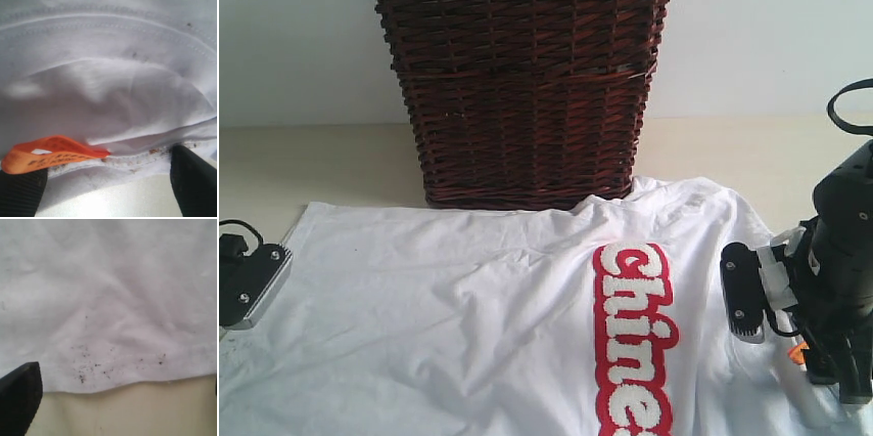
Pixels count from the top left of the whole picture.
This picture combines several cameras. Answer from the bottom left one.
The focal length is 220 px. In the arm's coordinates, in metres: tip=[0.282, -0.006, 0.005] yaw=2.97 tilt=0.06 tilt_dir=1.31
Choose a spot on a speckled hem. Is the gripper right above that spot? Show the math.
Speckled hem: at (118, 377)
Going straight down, the gripper lands at: (129, 359)
Gap right in the image ≈ -0.006 m
Gap up in the image ≈ -0.011 m
Image right, in the arm's axes = (cos(yaw), sin(yaw)) = (cos(2.97), sin(2.97)) = (-0.985, 0.171)
Image up, in the arm's axes = (-sin(yaw), cos(yaw)) = (-0.171, -0.985)
Move = gap right × image right + gap up × image up = -0.006 × (-0.985, 0.171) + (-0.011) × (-0.171, -0.985) = (0.008, 0.010) m
New position = tip + move = (0.282, -0.006) + (0.008, 0.010) = (0.290, 0.004) m
Length of the move = √(0.008² + 0.010²) = 0.013 m
Lined up (within 0.02 m)? 0.013 < 0.02, so yes
